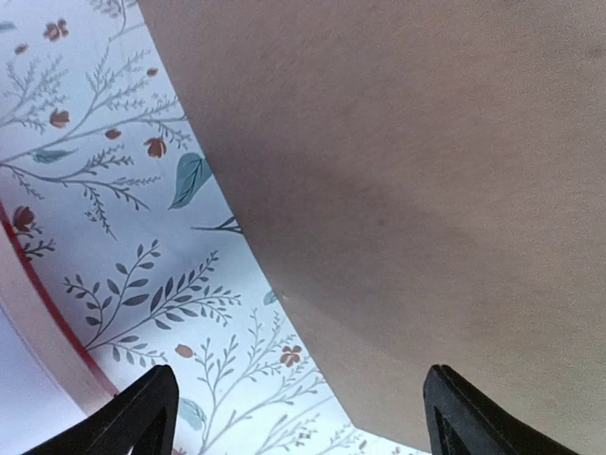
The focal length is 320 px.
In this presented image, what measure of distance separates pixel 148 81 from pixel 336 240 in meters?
0.134

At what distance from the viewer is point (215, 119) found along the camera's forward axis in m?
0.145

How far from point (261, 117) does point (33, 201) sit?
11.4 centimetres

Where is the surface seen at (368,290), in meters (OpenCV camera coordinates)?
(0.027, 0.027, 0.124)

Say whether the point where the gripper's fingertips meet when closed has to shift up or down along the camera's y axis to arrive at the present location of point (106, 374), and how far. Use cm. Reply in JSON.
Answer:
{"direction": "down", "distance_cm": 2.0}

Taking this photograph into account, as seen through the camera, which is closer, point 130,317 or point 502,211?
point 502,211

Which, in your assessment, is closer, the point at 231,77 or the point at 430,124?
the point at 430,124

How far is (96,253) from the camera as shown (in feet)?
0.426

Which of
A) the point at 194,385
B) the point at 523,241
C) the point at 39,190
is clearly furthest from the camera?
the point at 194,385

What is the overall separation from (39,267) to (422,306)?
0.537ft

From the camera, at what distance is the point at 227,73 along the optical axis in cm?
12.4

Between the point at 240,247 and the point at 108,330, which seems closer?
the point at 108,330

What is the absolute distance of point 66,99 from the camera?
0.128 metres

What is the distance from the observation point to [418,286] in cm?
10.6

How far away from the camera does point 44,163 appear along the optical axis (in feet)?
0.394

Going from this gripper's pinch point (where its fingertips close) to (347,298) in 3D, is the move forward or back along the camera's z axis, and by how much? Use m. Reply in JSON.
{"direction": "forward", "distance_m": 0.042}

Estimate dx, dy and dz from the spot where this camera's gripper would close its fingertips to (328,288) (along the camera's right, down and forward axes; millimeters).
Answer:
(12, -23, 48)

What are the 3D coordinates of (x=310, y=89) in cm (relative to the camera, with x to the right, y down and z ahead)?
(0.3, -4.4, 10.0)

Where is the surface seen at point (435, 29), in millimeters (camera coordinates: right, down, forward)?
(33, -47, 64)

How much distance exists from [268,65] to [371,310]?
0.341 feet

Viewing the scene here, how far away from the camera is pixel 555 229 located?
2.53 inches

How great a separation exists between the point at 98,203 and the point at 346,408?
189mm

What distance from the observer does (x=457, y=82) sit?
0.220 ft

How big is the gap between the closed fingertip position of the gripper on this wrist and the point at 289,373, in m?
0.088

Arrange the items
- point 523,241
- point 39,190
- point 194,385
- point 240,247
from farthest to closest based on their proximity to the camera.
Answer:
point 240,247 → point 194,385 → point 39,190 → point 523,241

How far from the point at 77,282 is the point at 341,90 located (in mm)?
137

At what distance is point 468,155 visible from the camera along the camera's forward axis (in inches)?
2.93
